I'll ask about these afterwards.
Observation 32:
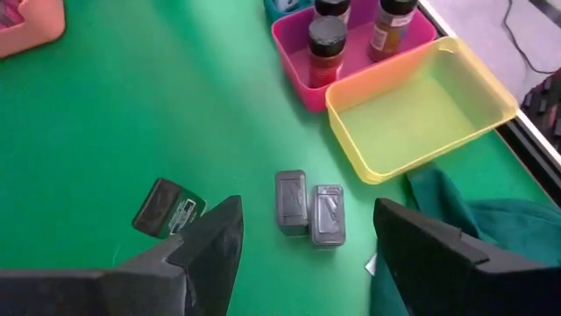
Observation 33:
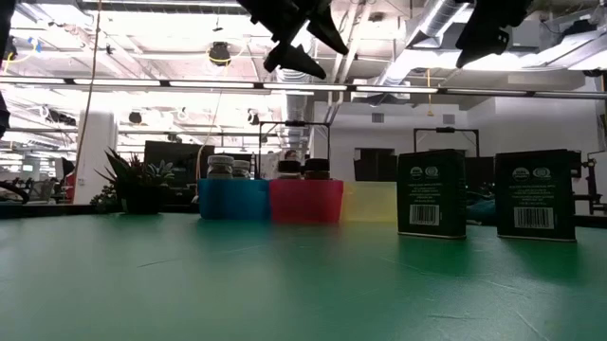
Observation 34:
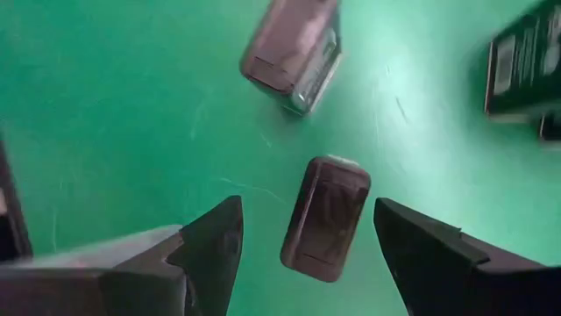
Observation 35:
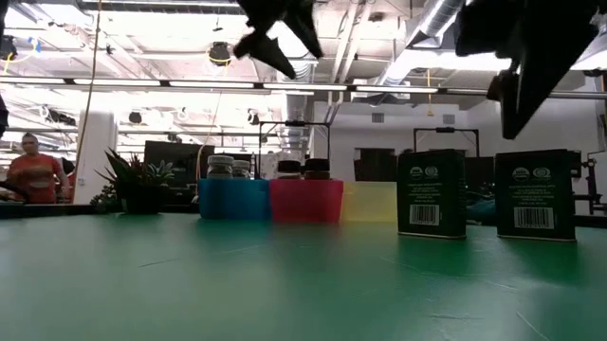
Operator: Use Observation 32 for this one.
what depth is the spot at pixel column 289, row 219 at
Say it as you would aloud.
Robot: twenty-seven centimetres
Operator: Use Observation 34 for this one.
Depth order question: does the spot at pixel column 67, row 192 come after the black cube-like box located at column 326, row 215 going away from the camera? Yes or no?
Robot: yes
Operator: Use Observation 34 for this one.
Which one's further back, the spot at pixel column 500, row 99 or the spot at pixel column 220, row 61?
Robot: the spot at pixel column 220, row 61
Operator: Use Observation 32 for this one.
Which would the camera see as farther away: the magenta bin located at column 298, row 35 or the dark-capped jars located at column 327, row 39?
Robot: the magenta bin
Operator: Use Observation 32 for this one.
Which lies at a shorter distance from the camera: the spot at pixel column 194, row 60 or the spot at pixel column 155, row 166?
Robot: the spot at pixel column 155, row 166
